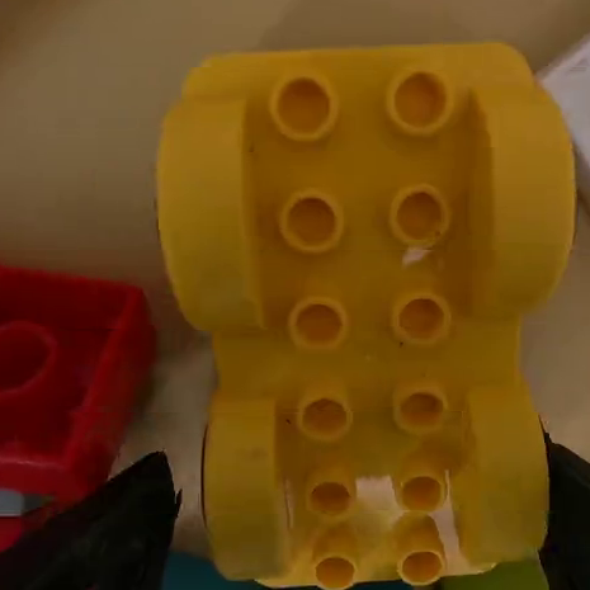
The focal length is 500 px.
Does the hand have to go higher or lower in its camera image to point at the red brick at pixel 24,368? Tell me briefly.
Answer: Up in the wrist-cam view.
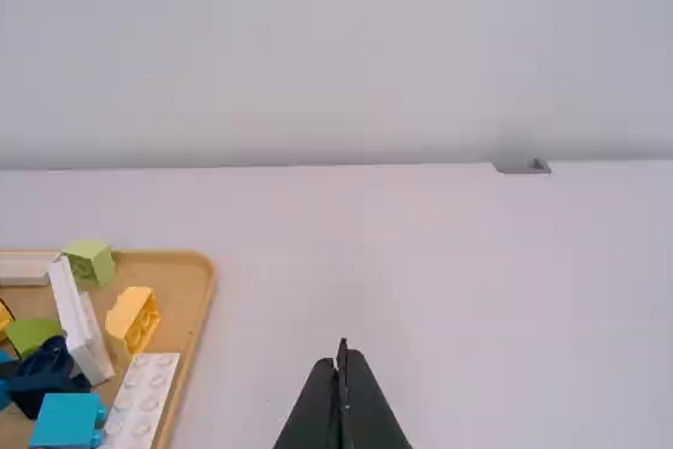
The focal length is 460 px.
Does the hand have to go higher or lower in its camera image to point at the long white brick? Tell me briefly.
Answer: Down in the wrist-cam view.
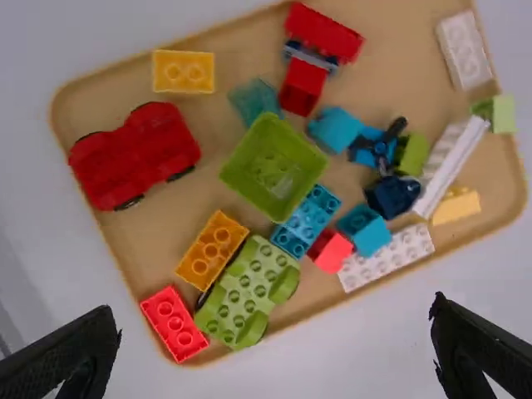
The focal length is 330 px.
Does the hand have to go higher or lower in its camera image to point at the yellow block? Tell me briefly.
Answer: Up in the wrist-cam view.
